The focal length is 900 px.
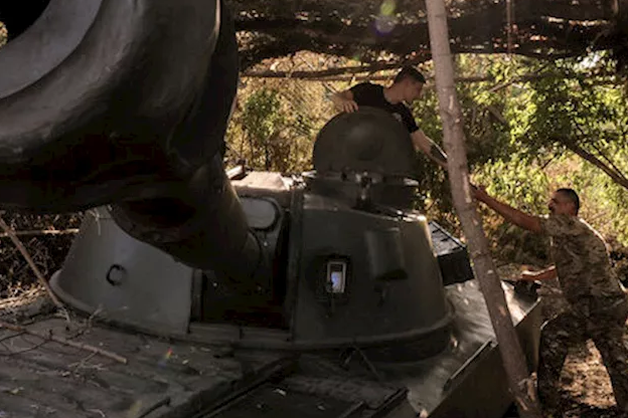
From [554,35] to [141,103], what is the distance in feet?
17.9

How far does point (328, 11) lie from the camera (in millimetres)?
6487

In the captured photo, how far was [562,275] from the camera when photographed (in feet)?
23.9

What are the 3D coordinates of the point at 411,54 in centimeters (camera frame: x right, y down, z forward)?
(85, -136, 784)

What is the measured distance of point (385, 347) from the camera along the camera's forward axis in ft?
14.9

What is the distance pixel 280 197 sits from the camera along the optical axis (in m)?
4.74

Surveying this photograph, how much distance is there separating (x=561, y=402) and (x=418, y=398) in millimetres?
4436

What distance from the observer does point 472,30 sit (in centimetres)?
659

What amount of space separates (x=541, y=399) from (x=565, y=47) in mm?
2975

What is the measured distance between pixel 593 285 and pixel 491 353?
223cm

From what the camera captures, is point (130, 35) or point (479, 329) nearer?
point (130, 35)

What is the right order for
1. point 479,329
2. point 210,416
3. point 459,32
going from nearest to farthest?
point 210,416, point 479,329, point 459,32

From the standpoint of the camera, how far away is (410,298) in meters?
4.77

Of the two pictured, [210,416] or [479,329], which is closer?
[210,416]

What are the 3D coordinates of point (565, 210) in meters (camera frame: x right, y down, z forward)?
(2.01, 0.01, 7.20)

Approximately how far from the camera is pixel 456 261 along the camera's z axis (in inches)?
238

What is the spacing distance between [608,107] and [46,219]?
543 cm

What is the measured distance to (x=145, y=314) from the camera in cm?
439

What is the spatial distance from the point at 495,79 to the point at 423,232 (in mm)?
3622

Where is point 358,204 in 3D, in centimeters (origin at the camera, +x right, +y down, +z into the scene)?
(24, -3, 490)

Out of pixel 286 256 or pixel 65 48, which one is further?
pixel 286 256

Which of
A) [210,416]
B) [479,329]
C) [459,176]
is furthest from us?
[479,329]

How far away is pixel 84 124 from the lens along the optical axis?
56.1 inches
